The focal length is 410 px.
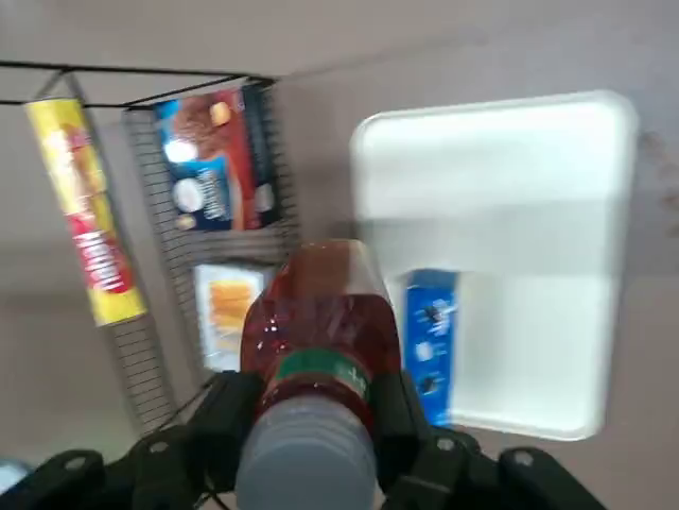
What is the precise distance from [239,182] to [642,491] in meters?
0.590

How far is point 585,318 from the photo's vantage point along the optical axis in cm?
44.0

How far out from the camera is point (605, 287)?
0.426m

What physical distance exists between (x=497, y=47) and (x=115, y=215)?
55.4 cm

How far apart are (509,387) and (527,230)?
192 mm

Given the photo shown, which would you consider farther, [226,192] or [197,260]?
[197,260]

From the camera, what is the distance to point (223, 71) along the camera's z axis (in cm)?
49.4

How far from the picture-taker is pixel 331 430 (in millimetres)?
99

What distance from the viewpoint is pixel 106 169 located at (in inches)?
23.32

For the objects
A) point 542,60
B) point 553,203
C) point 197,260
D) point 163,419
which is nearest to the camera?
point 542,60

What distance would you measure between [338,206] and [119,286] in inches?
9.86

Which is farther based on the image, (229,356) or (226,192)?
(229,356)

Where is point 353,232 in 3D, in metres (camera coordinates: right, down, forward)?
(0.013, -0.033, 0.499)

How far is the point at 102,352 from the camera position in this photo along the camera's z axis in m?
0.715

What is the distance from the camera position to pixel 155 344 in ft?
2.158

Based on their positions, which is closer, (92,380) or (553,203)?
(553,203)

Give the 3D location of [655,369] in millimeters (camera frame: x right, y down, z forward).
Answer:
(333, 117, 433)

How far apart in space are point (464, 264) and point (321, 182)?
19.2cm

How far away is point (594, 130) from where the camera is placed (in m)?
0.389

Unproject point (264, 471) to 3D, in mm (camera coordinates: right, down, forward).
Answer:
(-18, 50, 96)

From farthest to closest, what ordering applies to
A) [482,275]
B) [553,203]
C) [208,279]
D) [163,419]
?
[163,419] > [208,279] > [482,275] > [553,203]

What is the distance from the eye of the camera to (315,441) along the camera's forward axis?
0.096 meters

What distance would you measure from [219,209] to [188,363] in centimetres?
29.2
